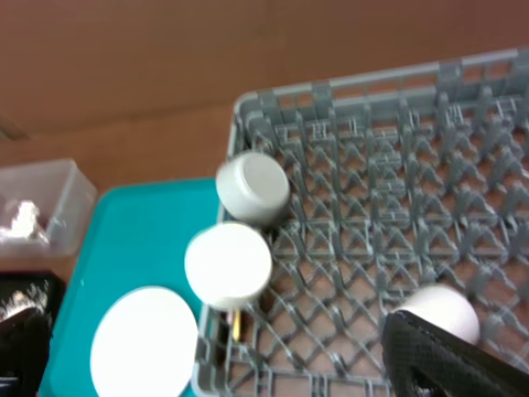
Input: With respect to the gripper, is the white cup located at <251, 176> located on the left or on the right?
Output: right
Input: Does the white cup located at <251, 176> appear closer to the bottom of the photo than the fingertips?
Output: no
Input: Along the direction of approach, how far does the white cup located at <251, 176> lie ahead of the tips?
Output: ~419 mm
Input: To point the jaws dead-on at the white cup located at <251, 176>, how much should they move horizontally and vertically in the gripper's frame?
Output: 51 mm right, 121 mm down
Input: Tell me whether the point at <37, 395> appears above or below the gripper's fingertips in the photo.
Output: below
